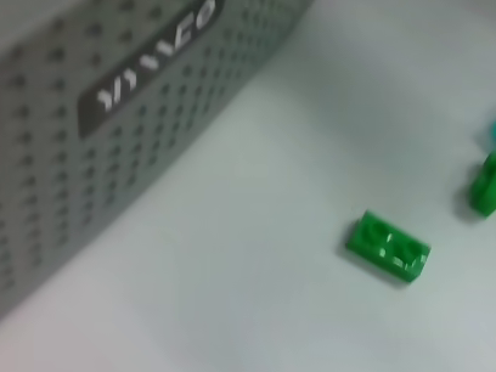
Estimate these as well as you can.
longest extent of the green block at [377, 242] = 0.030m
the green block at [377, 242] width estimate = 0.017m
